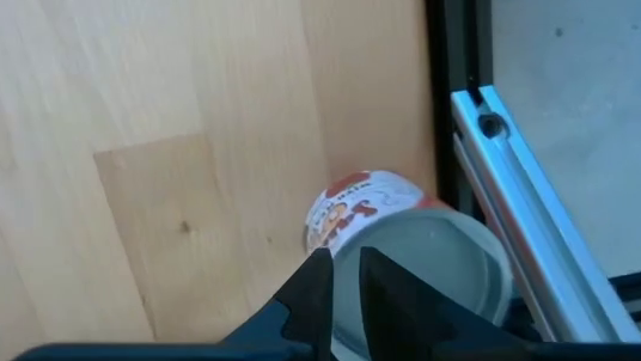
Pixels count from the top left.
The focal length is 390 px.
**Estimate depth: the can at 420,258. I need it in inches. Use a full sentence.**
The can at 420,258 sits 5.1 inches from the camera.

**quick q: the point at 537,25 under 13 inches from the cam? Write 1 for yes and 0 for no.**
1

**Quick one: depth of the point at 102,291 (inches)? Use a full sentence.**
Looking through the camera, the point at 102,291 is about 6.6 inches away.

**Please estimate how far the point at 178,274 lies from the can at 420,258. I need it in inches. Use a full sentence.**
The actual distance between the point at 178,274 and the can at 420,258 is close to 4.2 inches.

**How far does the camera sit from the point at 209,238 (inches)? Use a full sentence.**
The point at 209,238 is at a depth of 6.7 inches.

